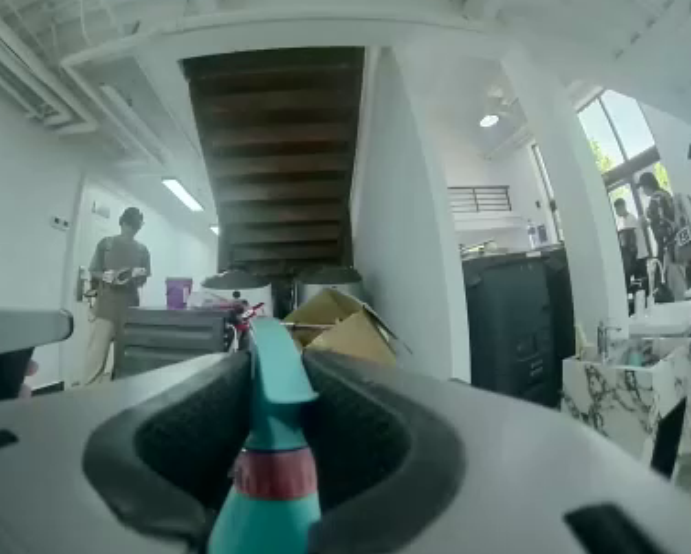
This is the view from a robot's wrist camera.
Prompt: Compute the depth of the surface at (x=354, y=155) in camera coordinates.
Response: Around 207.4 cm.

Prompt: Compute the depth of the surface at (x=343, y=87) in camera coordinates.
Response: Around 174.3 cm.

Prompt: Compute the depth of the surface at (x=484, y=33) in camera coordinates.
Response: Around 130.3 cm.

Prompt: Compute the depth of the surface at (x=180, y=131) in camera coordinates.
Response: Around 179.8 cm.

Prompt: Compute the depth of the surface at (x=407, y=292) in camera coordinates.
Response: Around 172.5 cm.

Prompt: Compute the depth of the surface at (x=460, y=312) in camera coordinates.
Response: Around 129.1 cm.

